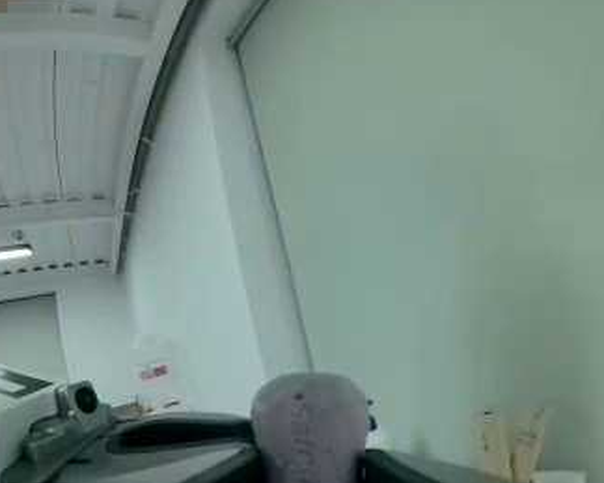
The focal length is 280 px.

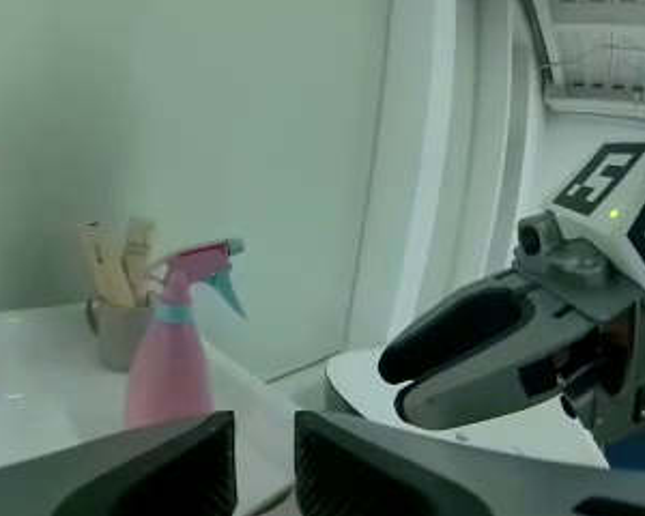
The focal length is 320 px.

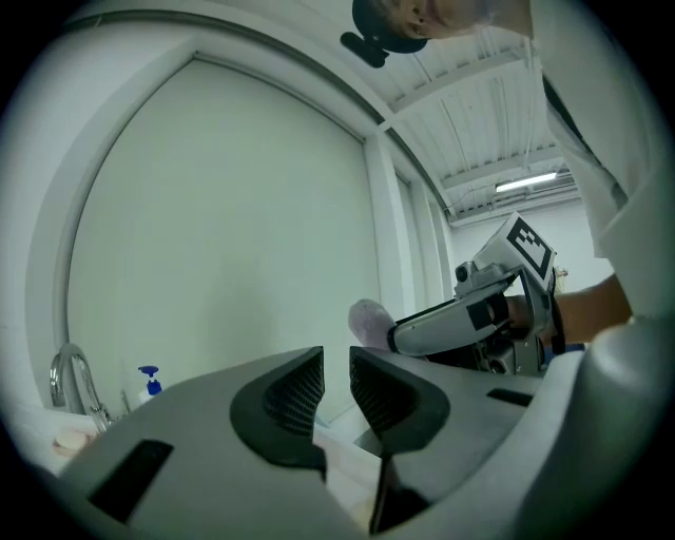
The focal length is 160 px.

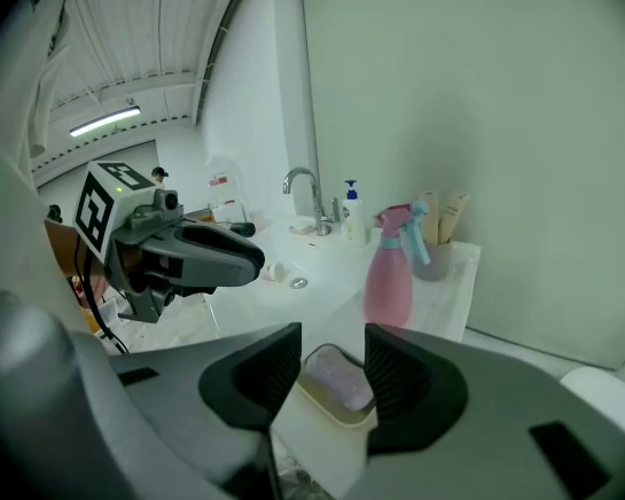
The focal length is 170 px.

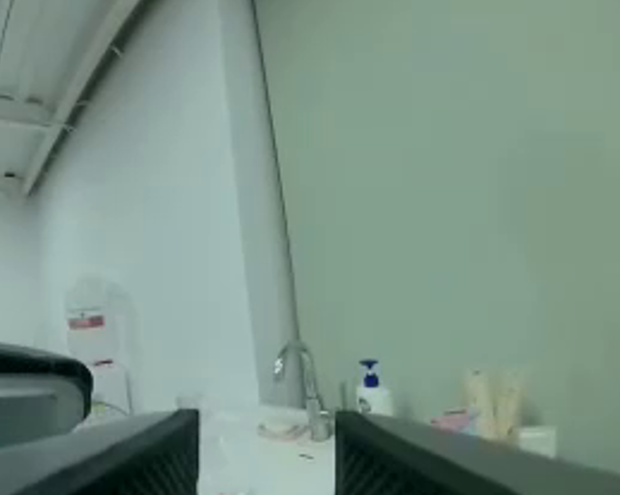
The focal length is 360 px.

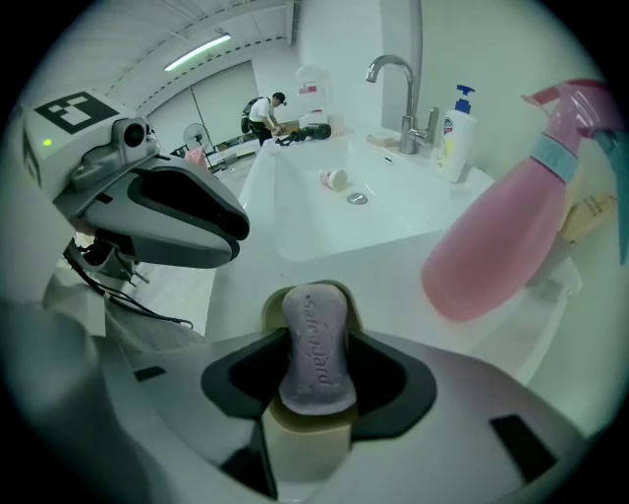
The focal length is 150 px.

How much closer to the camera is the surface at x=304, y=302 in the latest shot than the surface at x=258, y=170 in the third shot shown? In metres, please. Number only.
0.52
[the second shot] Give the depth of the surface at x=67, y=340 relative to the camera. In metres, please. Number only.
0.36
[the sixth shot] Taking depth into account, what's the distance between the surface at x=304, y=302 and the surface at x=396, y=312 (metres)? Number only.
0.09
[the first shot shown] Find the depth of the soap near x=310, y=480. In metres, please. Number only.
0.08
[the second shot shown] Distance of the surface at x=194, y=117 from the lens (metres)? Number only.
0.61
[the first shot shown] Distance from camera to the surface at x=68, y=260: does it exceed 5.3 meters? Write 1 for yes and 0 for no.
0
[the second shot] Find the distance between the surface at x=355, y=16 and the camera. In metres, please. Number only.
0.93
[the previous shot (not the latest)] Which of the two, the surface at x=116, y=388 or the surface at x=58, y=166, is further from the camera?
surface at x=58, y=166
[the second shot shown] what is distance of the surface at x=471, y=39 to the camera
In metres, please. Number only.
1.73
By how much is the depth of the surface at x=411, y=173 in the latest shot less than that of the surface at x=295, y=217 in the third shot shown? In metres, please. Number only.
0.42
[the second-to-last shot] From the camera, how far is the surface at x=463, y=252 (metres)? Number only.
0.87
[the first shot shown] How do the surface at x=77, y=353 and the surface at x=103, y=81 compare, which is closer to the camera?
surface at x=103, y=81
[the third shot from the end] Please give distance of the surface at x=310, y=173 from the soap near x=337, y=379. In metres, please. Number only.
0.57
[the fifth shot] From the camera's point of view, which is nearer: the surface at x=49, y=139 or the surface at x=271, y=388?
surface at x=271, y=388
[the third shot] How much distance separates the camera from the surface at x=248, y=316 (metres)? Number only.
0.52
